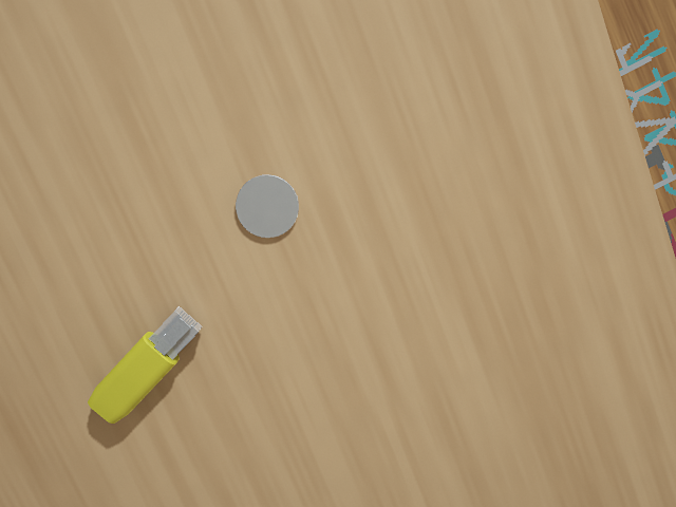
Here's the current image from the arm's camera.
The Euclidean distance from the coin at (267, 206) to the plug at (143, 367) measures three inches.
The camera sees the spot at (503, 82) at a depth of nine inches.
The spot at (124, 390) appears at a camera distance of nine inches.
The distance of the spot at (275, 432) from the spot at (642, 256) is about six inches.
